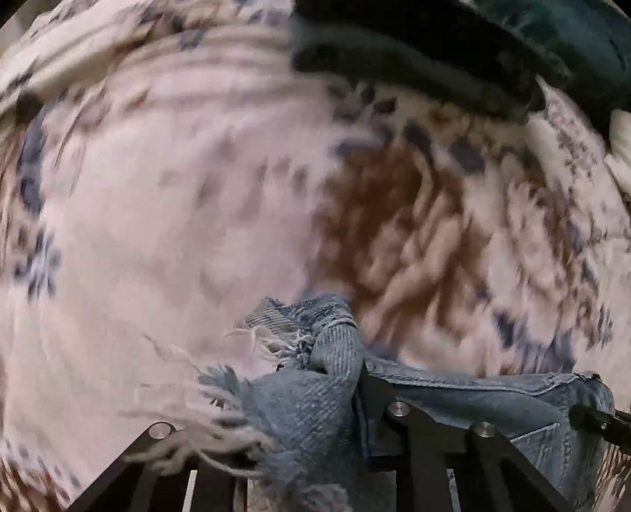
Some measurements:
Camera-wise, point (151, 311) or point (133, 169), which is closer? point (151, 311)
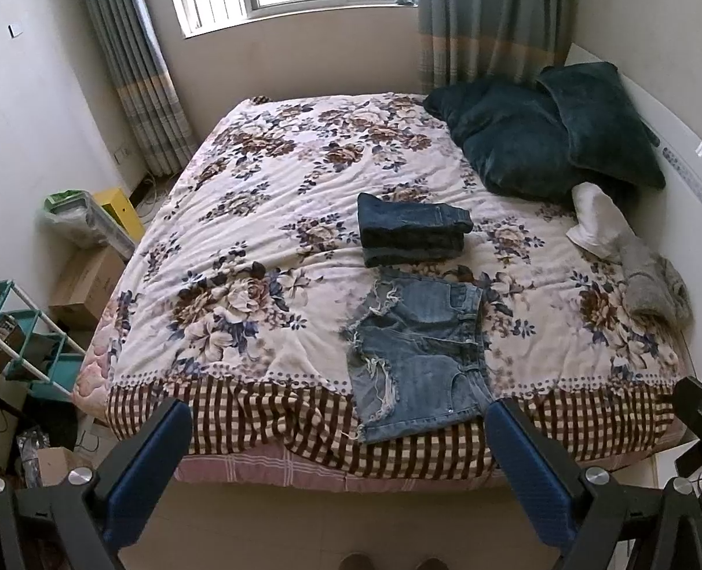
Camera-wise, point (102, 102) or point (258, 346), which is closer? point (258, 346)
